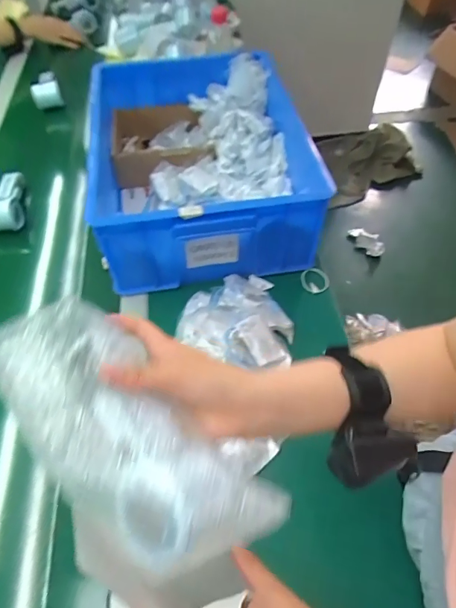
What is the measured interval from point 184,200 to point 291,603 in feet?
1.964

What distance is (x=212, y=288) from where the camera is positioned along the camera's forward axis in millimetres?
681

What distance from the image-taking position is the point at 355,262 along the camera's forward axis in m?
1.703

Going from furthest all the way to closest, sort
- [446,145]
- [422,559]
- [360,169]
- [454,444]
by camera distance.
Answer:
[446,145] > [360,169] > [454,444] > [422,559]

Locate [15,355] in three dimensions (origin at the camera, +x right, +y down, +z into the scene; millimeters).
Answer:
(-139, 33, 275)

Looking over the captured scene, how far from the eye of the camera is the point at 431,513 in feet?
1.323

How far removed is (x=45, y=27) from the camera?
1.197m

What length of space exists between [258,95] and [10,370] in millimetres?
708

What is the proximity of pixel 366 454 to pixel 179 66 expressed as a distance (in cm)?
82.3

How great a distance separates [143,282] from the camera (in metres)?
0.662

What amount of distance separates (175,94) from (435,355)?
28.56 inches

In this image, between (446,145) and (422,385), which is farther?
(446,145)

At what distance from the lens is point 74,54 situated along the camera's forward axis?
1.218 metres

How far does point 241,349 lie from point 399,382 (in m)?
0.244

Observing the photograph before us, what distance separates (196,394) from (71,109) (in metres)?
0.957

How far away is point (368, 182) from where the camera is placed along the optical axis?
195.9 centimetres

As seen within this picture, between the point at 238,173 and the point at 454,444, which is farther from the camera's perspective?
the point at 238,173

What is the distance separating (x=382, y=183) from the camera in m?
2.016

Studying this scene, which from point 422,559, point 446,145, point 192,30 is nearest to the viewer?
point 422,559

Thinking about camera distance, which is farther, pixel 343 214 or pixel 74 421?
pixel 343 214

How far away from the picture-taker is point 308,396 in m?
0.308

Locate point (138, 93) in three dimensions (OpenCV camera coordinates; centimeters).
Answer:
(-17.7, -41.5, 82.9)

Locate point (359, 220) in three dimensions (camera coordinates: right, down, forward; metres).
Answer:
(0.581, -0.371, 1.858)
